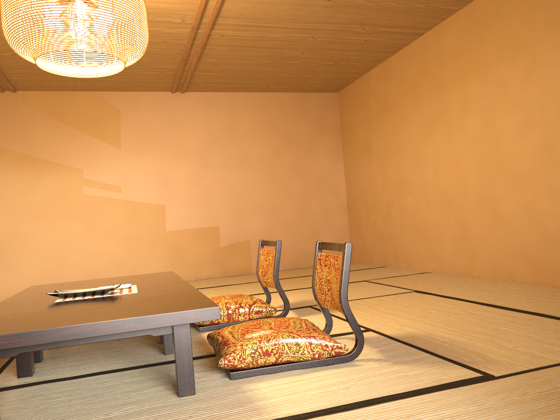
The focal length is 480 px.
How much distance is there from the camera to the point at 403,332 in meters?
2.68

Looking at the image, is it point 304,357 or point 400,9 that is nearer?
point 304,357

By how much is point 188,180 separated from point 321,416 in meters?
5.11

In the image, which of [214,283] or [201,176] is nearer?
[214,283]

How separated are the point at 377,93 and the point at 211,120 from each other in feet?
7.20

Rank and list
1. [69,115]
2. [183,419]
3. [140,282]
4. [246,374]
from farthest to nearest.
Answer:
[69,115]
[140,282]
[246,374]
[183,419]

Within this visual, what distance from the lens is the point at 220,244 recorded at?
21.4 feet

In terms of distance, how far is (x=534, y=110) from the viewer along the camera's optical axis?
12.4 feet

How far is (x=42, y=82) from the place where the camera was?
5.60 meters

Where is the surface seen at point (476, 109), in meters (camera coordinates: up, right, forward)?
(1.00, 1.78, 4.40)

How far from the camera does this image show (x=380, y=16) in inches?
178

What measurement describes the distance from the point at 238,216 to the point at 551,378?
5081 mm

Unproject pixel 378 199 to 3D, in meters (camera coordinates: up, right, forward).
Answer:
(0.25, 1.26, 6.22)

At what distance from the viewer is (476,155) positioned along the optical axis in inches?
175

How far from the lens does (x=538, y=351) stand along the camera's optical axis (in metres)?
2.14

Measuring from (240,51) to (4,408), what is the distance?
4108 millimetres

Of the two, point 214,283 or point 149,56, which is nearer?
point 149,56

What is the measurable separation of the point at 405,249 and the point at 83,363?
13.2 ft

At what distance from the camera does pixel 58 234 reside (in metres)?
5.92

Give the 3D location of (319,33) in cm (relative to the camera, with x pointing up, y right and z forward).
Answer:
(184, 39, 479)

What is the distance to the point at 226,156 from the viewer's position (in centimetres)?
658

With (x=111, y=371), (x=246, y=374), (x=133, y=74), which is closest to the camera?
(x=246, y=374)

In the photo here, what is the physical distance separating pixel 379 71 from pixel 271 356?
4.71 m
